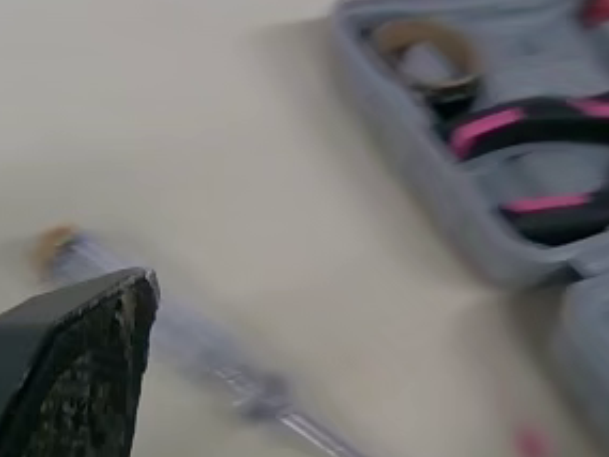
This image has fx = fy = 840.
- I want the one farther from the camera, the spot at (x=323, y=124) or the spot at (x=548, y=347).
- The spot at (x=323, y=124).
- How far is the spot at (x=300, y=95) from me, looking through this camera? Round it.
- 0.27 meters.
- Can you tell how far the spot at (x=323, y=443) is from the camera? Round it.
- 0.19 meters.
